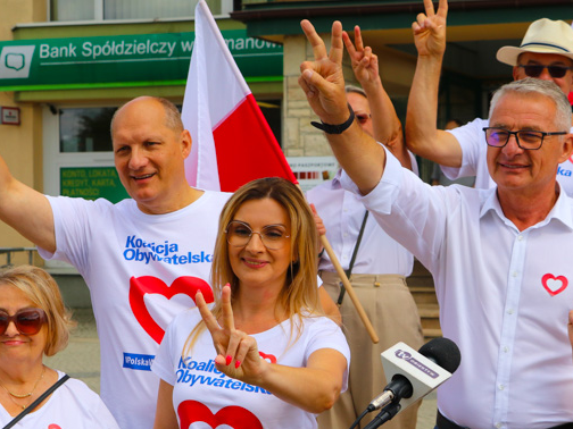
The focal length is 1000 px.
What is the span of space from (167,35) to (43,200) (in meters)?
13.5

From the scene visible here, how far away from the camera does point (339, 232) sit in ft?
16.8

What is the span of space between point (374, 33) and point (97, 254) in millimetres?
9077

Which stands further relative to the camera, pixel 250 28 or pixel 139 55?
pixel 139 55

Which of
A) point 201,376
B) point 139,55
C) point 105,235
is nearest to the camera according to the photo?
point 201,376

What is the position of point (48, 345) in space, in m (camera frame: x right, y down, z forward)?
(-0.78, 0.43, 3.25)

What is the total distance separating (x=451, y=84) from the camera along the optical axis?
14.5 metres

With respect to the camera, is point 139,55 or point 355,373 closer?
point 355,373

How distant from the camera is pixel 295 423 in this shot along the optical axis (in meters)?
2.85

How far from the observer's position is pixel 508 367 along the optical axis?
121 inches

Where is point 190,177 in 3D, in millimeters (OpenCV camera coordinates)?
(-433, -166, 4499)

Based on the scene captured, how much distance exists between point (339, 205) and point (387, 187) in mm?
2120

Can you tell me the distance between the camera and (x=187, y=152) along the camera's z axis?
3.70 m

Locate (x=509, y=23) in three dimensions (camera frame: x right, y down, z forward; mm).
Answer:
(2559, -2191, 11536)

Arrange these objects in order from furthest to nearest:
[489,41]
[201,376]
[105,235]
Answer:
1. [489,41]
2. [105,235]
3. [201,376]

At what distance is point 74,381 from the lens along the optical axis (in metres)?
3.24

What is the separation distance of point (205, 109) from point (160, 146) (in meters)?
1.09

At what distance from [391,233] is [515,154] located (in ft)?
1.49

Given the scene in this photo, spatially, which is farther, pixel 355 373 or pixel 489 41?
pixel 489 41

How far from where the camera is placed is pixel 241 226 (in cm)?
296

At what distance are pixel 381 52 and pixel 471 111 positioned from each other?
2.78 m

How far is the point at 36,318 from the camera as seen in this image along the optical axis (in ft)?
10.3

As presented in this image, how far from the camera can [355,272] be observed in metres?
5.07
